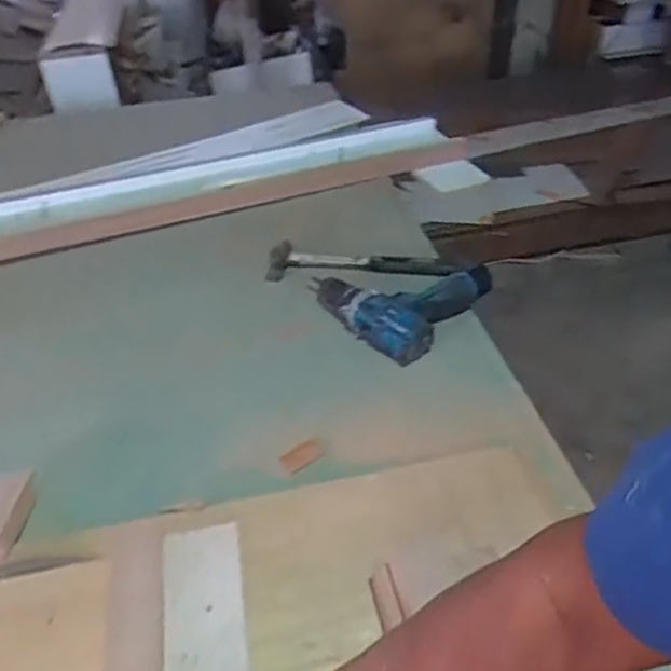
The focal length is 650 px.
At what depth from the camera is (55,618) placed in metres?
0.59

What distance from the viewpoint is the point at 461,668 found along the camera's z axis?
1.189 ft

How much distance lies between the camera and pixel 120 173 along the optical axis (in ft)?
4.41

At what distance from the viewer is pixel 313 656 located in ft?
1.79

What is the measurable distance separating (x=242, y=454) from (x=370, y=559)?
0.20m

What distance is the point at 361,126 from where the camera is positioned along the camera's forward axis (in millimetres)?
1440

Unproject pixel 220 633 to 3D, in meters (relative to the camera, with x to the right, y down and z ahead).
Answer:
(-0.098, 0.253, 0.552)

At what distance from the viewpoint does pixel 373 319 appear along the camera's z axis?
86.2cm

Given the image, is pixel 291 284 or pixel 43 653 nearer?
pixel 43 653

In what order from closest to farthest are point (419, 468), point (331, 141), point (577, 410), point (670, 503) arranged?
point (670, 503)
point (419, 468)
point (331, 141)
point (577, 410)

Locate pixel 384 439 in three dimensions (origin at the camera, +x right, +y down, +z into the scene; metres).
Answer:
(0.059, 0.124, 0.774)

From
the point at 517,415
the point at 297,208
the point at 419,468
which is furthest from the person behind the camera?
the point at 297,208

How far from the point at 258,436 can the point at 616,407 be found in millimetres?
1436

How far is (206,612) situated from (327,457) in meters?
0.22

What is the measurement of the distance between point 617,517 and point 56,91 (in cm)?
213.2

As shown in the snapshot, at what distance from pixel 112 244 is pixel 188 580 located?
25.05 inches

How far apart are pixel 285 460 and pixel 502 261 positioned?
203.5 cm

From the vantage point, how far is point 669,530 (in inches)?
10.81

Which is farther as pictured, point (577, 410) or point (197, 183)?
point (577, 410)

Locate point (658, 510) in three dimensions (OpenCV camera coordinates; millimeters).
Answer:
(141, 76, 282)

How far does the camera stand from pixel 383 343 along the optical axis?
2.836 feet

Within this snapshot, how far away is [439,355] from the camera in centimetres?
85.5

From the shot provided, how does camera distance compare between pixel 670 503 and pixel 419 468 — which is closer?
pixel 670 503
